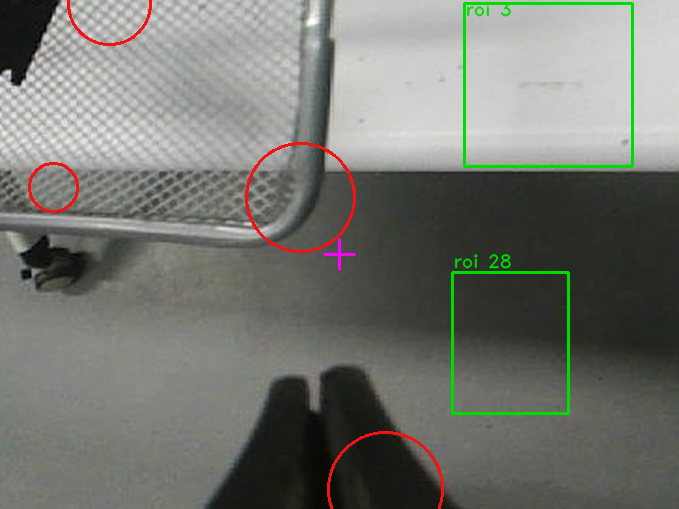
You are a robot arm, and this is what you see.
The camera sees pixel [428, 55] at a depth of 317 millimeters.
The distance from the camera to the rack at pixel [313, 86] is 208 millimeters.
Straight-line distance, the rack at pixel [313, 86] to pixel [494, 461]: 929 millimeters.
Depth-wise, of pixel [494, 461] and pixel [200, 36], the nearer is pixel [200, 36].
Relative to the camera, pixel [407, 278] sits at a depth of 1147 millimeters.
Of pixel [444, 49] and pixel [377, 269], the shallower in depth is pixel [444, 49].
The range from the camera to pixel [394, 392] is 1145 millimeters.
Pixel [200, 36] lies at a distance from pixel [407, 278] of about 807 millimeters.
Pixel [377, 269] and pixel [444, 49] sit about 858 millimeters from each other.
